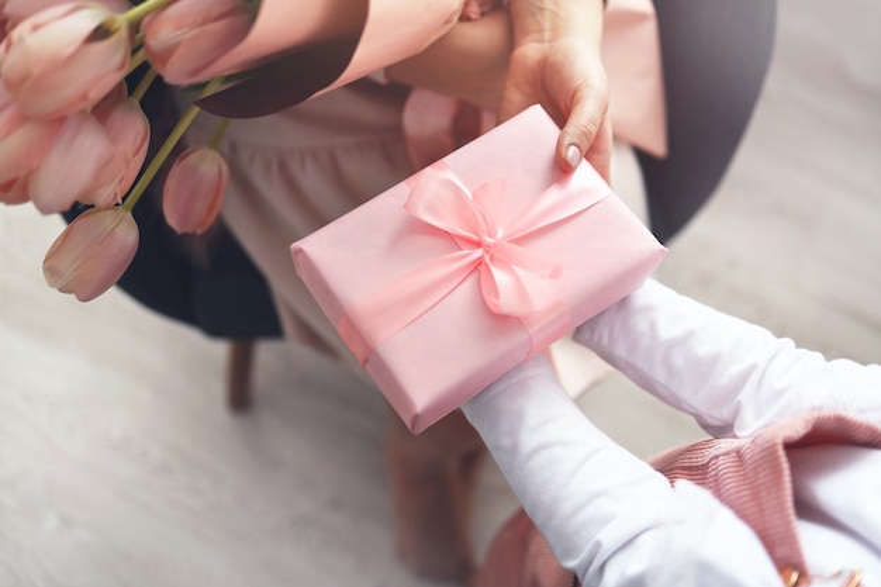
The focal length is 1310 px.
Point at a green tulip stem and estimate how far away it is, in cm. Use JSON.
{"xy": [168, 148], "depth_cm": 84.6}
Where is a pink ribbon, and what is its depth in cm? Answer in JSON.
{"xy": [474, 254], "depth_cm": 87.2}
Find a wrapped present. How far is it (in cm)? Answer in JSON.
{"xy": [474, 266], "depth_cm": 87.2}
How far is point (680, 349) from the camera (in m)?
0.887
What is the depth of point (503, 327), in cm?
85.7
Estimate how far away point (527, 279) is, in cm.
86.2
